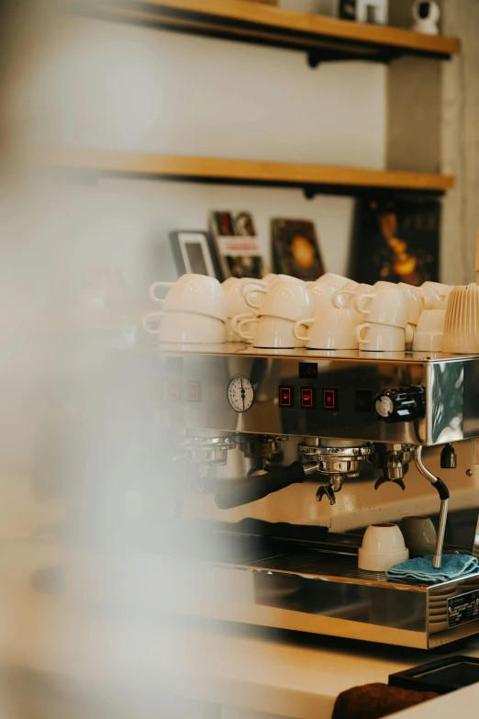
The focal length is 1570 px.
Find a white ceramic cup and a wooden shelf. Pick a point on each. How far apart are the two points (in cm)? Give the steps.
White ceramic cup: at (185, 328), depth: about 259.0 cm
Wooden shelf: at (238, 173), depth: about 396.3 cm
Difference across the image: about 42.6 cm
Depth difference = 396.3 - 259.0 = 137.3 cm
Distance = sqrt(difference across the image^2 + depth difference^2) = sqrt(42.6^2 + 137.3^2) = 143.8 cm
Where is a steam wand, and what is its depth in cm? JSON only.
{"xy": [443, 505], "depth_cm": 236.1}
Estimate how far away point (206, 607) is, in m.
2.449
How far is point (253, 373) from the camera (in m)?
2.412
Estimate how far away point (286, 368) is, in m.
2.384
